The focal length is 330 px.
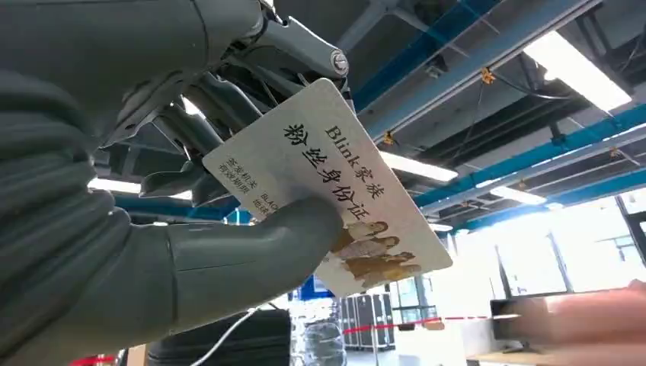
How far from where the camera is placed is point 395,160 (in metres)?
3.108

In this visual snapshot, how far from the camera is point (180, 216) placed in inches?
172.21

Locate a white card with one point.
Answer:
(334, 176)

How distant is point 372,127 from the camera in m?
2.826
